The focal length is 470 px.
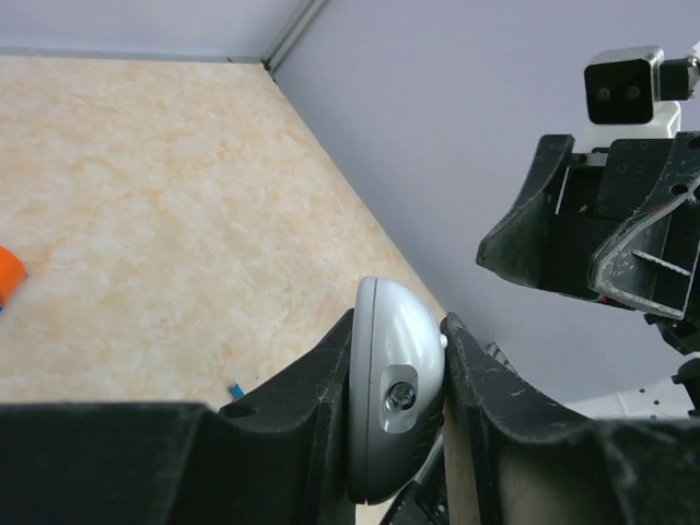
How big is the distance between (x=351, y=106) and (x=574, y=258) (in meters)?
0.732

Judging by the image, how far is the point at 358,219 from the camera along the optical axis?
0.868m

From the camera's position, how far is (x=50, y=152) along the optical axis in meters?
0.558

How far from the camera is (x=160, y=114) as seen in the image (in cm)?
69.1

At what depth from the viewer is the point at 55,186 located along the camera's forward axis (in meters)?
0.540

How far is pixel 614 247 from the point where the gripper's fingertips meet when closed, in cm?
11.6

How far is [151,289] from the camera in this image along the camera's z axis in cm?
54.7

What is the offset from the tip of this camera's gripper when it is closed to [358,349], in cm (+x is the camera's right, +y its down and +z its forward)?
(-1.4, -0.2, -5.3)

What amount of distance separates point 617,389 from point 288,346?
626mm

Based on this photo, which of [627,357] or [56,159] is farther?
[627,357]

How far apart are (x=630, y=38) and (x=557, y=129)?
0.529 ft

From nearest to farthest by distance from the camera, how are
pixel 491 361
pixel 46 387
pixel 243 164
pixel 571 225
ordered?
pixel 491 361, pixel 571 225, pixel 46 387, pixel 243 164

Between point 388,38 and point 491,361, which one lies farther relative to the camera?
point 388,38

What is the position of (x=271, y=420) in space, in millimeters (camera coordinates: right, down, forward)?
(-11, 23, 71)

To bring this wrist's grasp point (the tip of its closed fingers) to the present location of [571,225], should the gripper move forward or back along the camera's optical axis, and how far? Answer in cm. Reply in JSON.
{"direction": "forward", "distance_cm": 13.2}

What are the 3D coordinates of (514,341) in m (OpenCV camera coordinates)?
(0.329, 0.159, 0.915)

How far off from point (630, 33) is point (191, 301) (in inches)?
27.81

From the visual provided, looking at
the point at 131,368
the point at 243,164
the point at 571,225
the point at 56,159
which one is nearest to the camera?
the point at 571,225

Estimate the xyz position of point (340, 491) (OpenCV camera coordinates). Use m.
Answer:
(-0.002, 0.044, 0.091)

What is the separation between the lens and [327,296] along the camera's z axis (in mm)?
714

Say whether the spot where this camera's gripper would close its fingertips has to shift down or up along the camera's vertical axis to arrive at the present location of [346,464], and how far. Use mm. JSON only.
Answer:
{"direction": "down", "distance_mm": 23}

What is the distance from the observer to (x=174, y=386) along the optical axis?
507 millimetres

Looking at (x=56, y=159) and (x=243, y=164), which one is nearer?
(x=56, y=159)

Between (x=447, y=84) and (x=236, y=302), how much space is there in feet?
1.708

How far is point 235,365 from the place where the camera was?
56.2 cm

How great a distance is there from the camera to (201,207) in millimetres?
652

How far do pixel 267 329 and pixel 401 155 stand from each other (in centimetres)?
46.0
